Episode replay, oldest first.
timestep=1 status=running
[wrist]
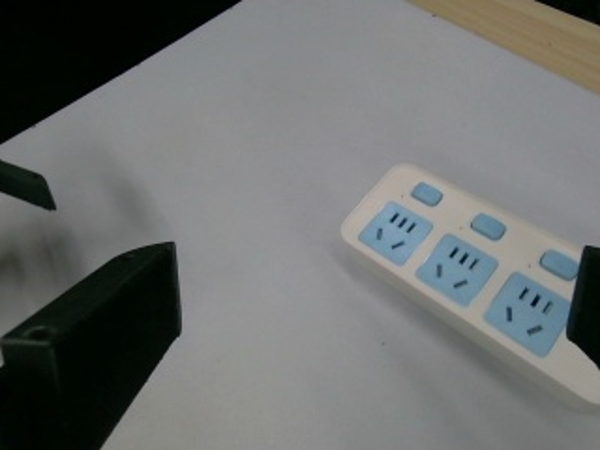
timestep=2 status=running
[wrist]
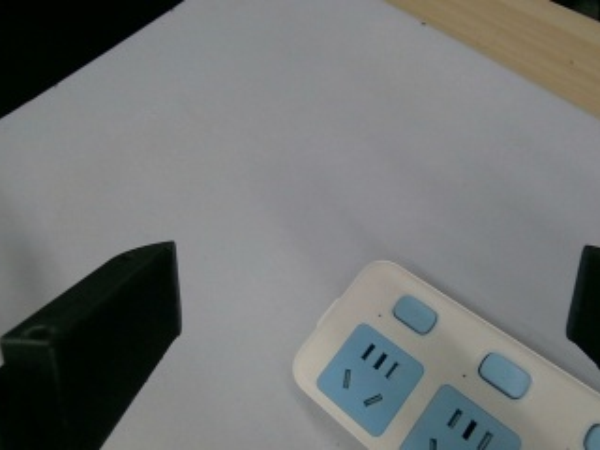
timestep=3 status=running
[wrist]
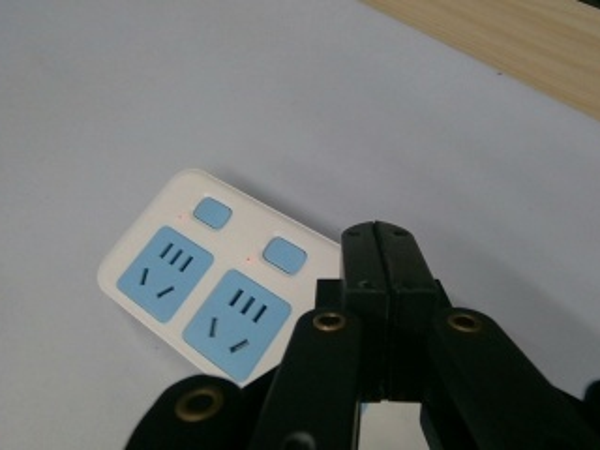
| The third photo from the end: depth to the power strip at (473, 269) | 22 cm |
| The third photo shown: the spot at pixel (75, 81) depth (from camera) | 30 cm |
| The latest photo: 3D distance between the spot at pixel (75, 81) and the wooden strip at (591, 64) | 34 cm |
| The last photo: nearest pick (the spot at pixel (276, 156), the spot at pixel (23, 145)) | the spot at pixel (276, 156) |
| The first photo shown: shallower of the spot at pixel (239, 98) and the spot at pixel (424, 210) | the spot at pixel (424, 210) |
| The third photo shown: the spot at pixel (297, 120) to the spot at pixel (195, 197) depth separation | 4 cm |
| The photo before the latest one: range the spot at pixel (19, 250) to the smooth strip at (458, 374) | 30 cm |
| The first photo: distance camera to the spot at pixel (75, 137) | 43 cm |
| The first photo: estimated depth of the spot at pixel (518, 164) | 27 cm |
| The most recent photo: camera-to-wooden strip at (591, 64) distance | 22 cm |
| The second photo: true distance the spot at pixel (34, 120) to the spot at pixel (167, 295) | 36 cm |
